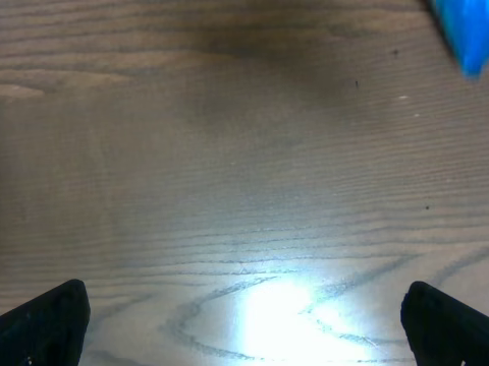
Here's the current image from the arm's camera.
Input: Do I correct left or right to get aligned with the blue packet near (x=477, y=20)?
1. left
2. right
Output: 2
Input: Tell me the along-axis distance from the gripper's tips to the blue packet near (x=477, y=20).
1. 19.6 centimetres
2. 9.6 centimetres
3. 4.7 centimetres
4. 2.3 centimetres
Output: 1
